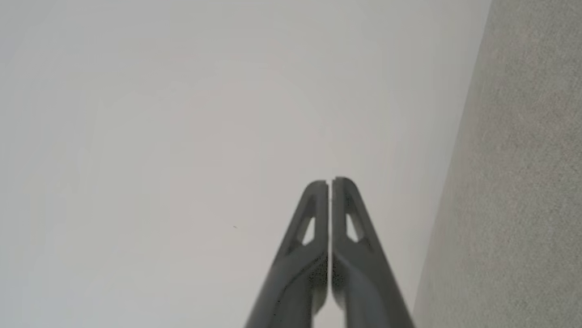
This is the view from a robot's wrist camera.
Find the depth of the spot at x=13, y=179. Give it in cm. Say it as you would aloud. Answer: Sixty-three centimetres
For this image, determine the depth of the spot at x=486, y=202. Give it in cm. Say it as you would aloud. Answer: Thirty-five centimetres
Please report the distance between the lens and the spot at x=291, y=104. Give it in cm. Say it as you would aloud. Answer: Fifty-eight centimetres
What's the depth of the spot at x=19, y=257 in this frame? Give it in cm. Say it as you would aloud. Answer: Seventy-one centimetres
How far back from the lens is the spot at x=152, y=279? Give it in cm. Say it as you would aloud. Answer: Seventy-five centimetres
